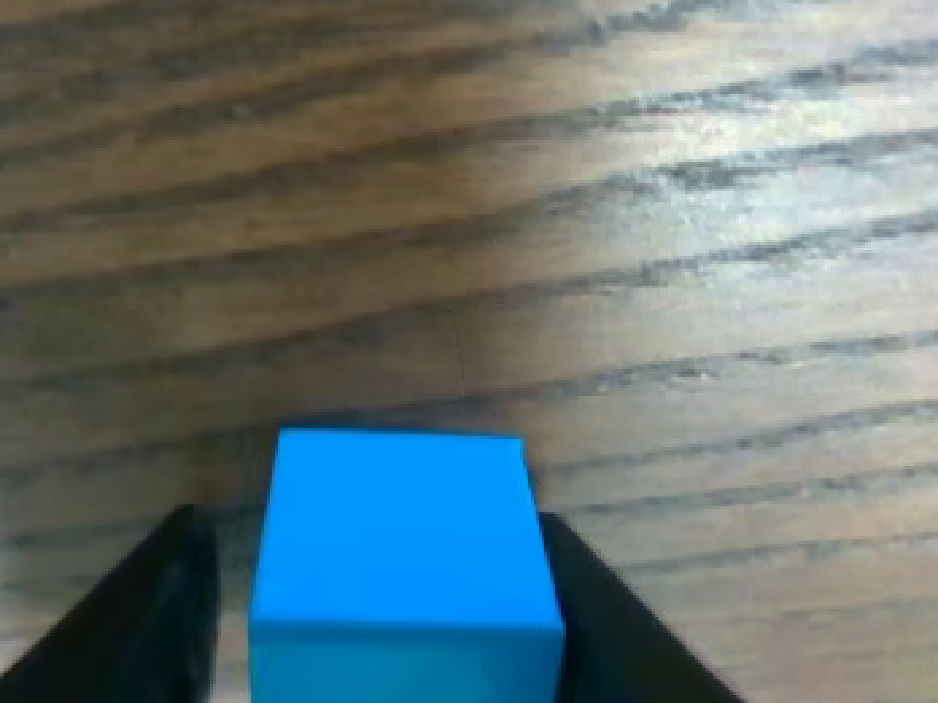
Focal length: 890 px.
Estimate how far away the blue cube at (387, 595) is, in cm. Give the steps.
Physical size ≈ 2.5 cm
Endpoints: (254, 595), (553, 595)
Size in pixels = 553 - 254 = 299 px
Depth = focal length * physical size / size in pixels = 890 * 2.5 / 299 = 7.4 cm
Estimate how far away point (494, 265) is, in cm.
8.5
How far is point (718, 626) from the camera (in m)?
0.105
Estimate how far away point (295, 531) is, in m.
0.079
